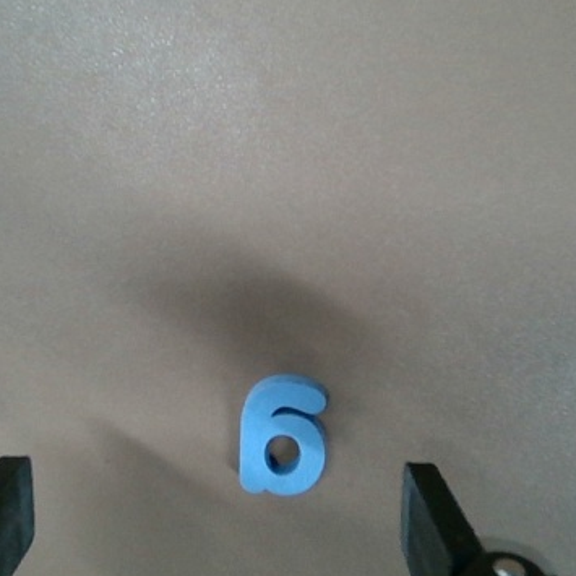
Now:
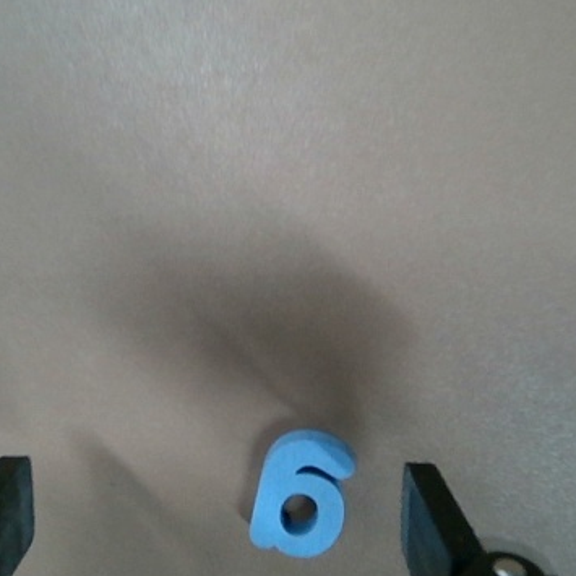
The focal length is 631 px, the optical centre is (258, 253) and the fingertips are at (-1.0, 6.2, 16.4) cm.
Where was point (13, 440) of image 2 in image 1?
[10, 431]
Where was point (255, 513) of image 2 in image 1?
[242, 459]
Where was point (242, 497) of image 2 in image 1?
[229, 448]
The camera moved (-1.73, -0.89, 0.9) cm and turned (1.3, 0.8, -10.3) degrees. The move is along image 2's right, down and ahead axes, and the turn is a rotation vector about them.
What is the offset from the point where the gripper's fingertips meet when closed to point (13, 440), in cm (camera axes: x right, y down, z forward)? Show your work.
Same point in image 1: (10, 431)
Lens distortion: small
Corrected for the turn = (10, 431) rotated by (-1.3, -0.8, 10.3) degrees = (-31, 399)
Parallax in x = -31 − 13 = -44 px
Pixels from centre = -31 − 258 = -289 px
Depth = (focal length × move right − pixels from centre × move ahead) / parallax = (631 × (-1.73) − (-289) × 0.9) / (-44) = (-1091.63 − (-260.1)) / (-44) = -831.53 / (-44) = 18.9 cm
Right of the camera = (x − centre x) × depth / focal length = (13 − 258) × 18.9 / 631 = -7.3 cm
Down from the camera = (y − centre y) × depth / focal length = (440 − 253) × 18.9 / 631 = 5.6 cm
Offset = (right, down, depth) − fingertips = (-7.3, 5.6, 18.9) − (-1.0, 6.2, 16.4) = (-6.3, -0.6, 2.5) cm
Between the fingers? no
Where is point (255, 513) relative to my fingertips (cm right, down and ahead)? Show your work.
Same point in image 1: (242, 459)
Lens distortion: small
Corrected for the turn = (242, 459) rotated by (-1.3, -0.8, 10.3) degrees = (195, 468)
Parallax in x = 195 − 255 = -60 px
Pixels from centre = 195 − 258 = -63 px
Depth = (focal length × move right − pixels from centre × move ahead) / parallax = (631 × (-1.73) − (-63) × 0.9) / (-60) = (-1091.63 − (-56.7)) / (-60) = -1034.93 / (-60) = 17.2 cm
Right of the camera = (x − centre x) × depth / focal length = (255 − 258) × 17.2 / 631 = -0.1 cm
Down from the camera = (y − centre y) × depth / focal length = (513 − 253) × 17.2 / 631 = 7.1 cm
Offset = (right, down, depth) − fingertips = (-0.1, 7.1, 17.2) − (-1.0, 6.2, 16.4) = (0.9, 0.9, 0.8) cm
Between the fingers? maybe
